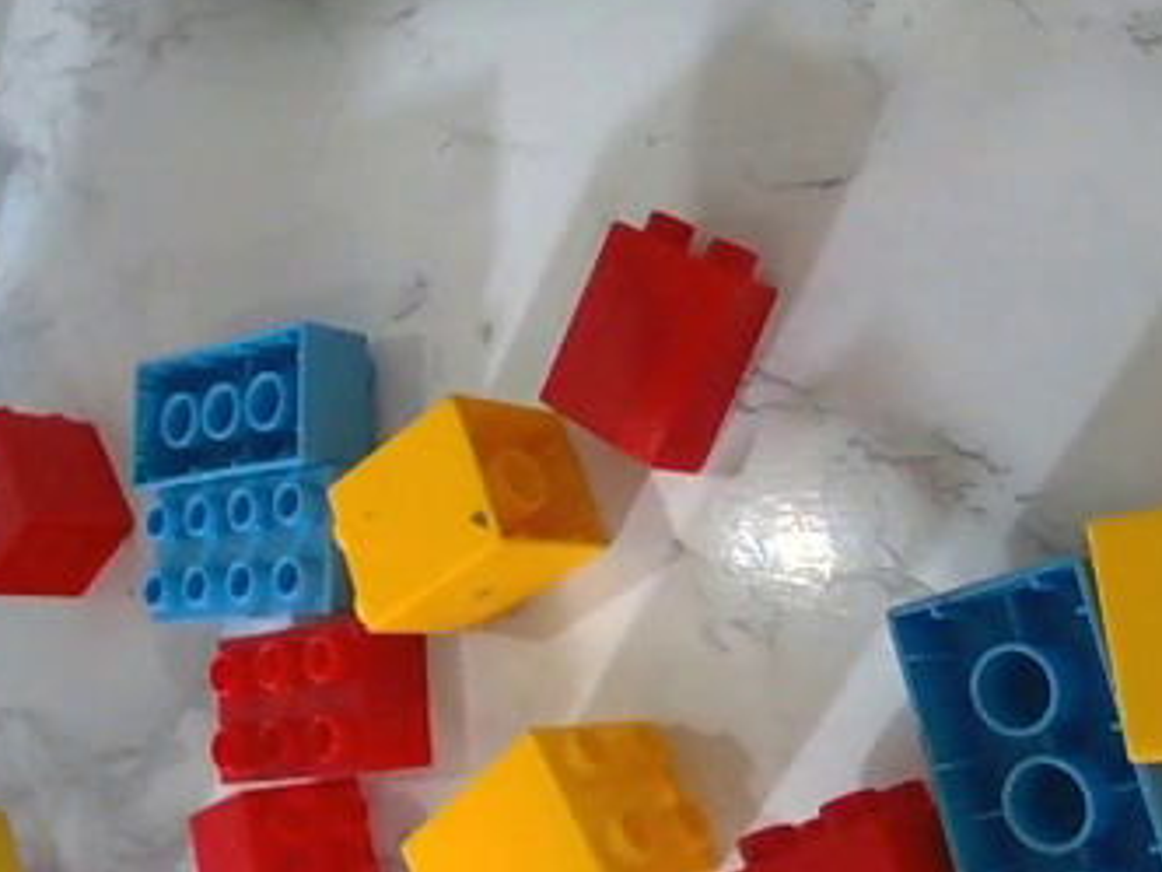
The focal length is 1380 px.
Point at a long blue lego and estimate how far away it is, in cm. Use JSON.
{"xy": [239, 544], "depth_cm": 31.0}
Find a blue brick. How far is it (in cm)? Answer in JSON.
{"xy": [1086, 852], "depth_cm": 19.0}
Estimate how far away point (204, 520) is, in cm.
32.1
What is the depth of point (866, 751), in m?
0.232
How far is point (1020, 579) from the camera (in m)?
0.195
